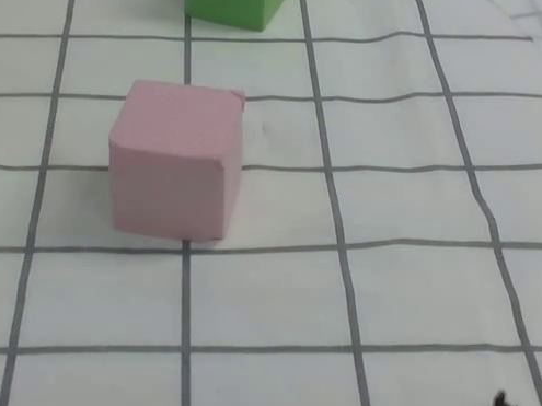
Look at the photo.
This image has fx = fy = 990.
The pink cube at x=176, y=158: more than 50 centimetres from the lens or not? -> No
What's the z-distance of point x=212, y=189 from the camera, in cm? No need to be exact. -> 29
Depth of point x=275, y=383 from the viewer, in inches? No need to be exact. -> 10
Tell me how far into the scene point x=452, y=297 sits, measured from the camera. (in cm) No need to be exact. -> 29
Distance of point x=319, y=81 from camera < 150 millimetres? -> No
